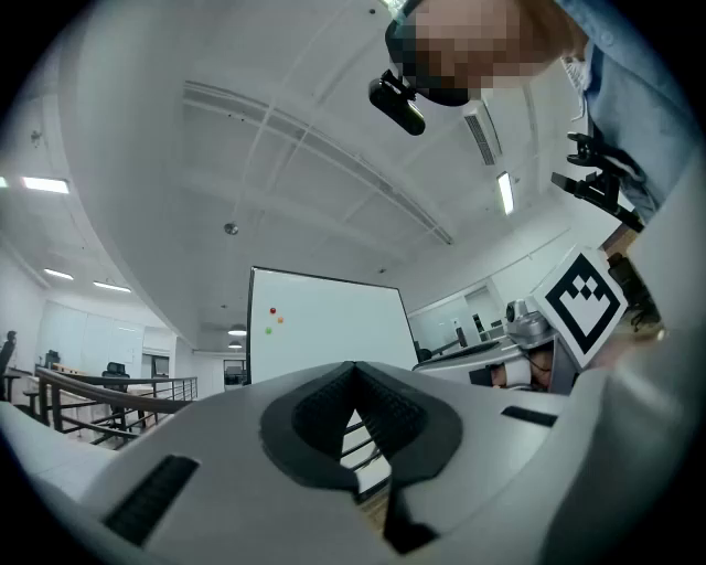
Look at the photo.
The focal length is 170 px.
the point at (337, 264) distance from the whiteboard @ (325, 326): 3.2 meters
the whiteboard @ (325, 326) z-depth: 0.9 meters
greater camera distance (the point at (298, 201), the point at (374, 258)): The point at (374, 258)
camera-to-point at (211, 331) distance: 4.0 meters
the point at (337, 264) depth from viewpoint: 4.0 meters
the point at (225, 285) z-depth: 3.4 meters
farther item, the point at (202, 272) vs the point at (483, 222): The point at (483, 222)
